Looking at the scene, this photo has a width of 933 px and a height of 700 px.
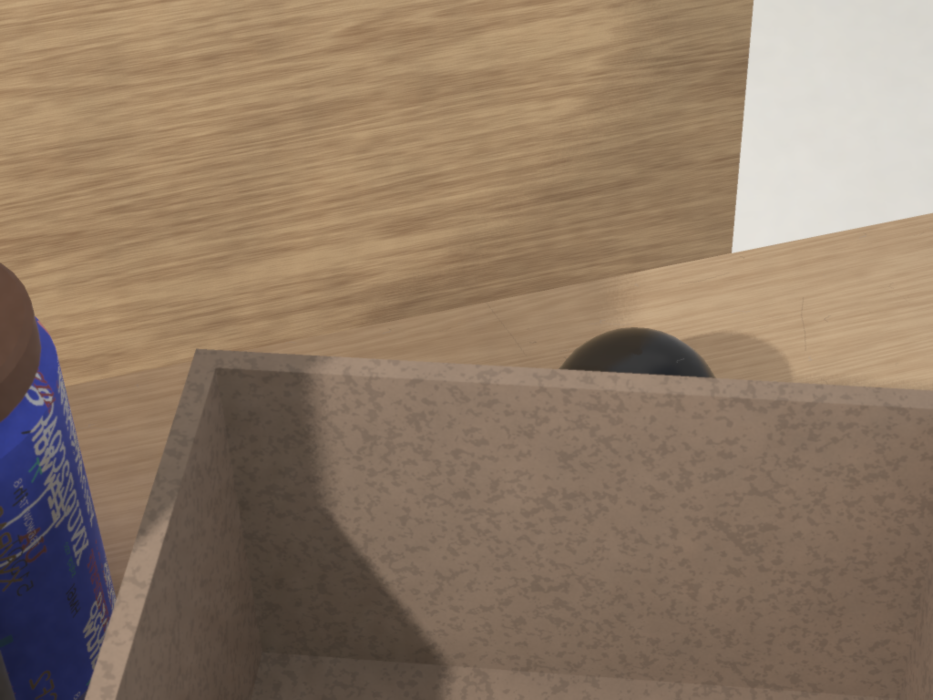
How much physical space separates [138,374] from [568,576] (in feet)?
0.665

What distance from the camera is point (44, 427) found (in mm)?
490

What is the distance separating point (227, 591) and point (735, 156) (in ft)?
1.895

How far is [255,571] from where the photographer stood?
539mm

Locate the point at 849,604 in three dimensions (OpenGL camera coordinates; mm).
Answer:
(105, -70, -520)

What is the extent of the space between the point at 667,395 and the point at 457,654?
0.124 metres

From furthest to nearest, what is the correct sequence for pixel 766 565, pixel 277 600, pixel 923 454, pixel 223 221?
pixel 223 221, pixel 277 600, pixel 766 565, pixel 923 454

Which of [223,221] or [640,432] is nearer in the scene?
[640,432]

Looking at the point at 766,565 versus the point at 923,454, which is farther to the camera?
the point at 766,565

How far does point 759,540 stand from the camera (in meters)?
0.507

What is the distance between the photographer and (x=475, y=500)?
509 mm

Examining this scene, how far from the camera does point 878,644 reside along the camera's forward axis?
0.531 metres

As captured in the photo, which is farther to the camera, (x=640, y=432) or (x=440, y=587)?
(x=440, y=587)

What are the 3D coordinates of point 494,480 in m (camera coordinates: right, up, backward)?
(0.007, -0.035, -0.503)

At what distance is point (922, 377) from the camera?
25.47 inches

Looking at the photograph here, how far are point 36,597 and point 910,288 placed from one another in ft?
1.099

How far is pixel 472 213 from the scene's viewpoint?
3.286 ft

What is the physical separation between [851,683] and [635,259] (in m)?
0.532

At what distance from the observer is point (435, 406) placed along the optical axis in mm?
486

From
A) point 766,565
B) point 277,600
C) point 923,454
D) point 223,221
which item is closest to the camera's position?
point 923,454

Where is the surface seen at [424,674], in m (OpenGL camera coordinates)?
(-0.012, -0.096, -0.557)

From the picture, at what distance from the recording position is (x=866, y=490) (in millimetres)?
489

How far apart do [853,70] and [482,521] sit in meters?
1.698
